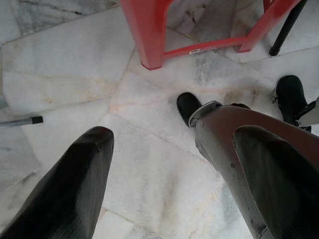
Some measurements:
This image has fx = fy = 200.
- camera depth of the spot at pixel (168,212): 677 millimeters
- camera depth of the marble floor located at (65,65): 631 millimeters
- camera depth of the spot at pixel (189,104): 604 millimeters
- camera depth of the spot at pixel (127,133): 649 millimeters
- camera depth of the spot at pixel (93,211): 73 millimeters
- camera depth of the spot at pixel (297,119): 552 millimeters
